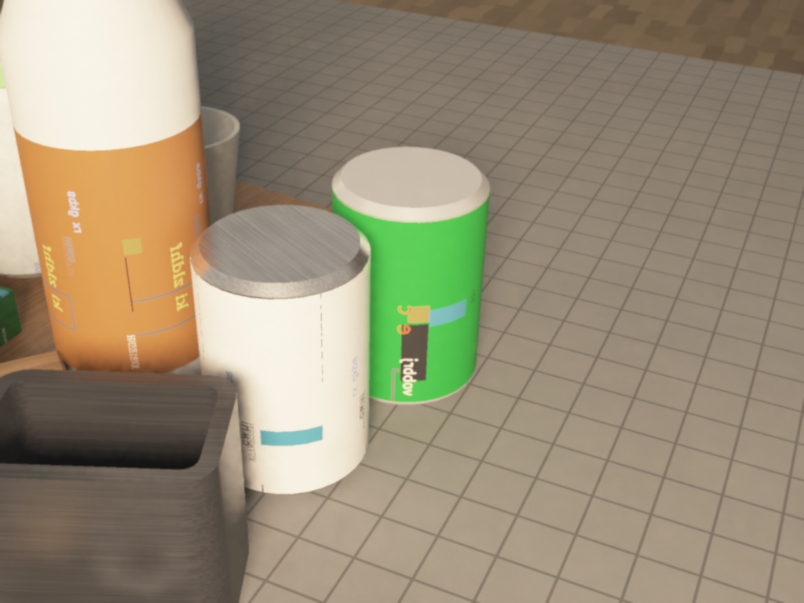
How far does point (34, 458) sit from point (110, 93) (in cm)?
14.5

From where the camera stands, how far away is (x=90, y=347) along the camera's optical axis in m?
0.441

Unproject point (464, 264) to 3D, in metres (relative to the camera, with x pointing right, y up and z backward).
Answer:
(0.029, 0.017, -0.465)

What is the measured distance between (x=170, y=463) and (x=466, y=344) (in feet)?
0.533

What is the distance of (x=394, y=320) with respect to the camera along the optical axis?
0.471m

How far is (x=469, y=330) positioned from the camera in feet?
1.615

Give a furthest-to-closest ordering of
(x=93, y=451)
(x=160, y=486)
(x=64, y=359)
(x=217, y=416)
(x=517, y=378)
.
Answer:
(x=517, y=378)
(x=64, y=359)
(x=93, y=451)
(x=217, y=416)
(x=160, y=486)

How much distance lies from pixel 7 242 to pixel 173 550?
0.294m

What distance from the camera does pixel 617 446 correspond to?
48.0cm

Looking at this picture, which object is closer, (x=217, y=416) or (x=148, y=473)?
(x=148, y=473)

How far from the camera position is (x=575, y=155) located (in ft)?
2.505

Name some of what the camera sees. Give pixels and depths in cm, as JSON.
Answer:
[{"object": "can", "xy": [288, 340], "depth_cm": 39.7}]

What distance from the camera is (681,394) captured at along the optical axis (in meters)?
0.516

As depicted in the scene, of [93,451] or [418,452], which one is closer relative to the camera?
[93,451]

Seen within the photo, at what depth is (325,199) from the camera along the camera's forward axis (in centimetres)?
69.1

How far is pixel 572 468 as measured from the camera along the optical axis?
18.35 inches

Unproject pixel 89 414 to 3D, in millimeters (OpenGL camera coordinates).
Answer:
(-120, -43, -386)

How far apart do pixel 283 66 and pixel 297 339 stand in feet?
1.865
